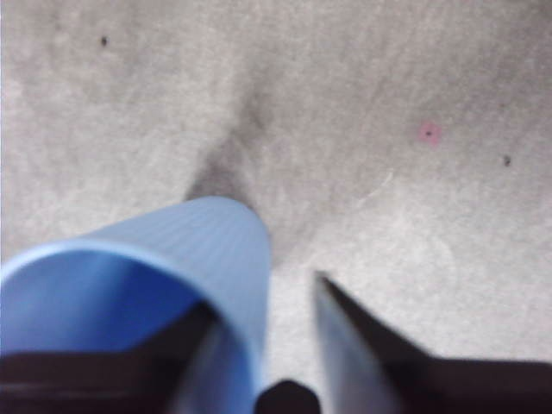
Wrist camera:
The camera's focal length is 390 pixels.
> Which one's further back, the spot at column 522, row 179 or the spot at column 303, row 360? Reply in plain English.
The spot at column 303, row 360.
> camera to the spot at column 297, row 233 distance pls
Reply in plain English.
20.0 cm, roughly.
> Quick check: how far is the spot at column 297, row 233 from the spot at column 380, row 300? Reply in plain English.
About 5.7 cm, straight-line.
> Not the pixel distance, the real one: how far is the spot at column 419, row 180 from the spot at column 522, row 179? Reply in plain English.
Around 4.6 cm, point to point.
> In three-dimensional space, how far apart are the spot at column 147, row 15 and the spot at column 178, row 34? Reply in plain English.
Approximately 1.7 cm.
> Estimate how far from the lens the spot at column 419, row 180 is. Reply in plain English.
Looks like 18.6 cm.
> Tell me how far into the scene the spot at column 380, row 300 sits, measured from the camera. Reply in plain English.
Estimated at 20.4 cm.
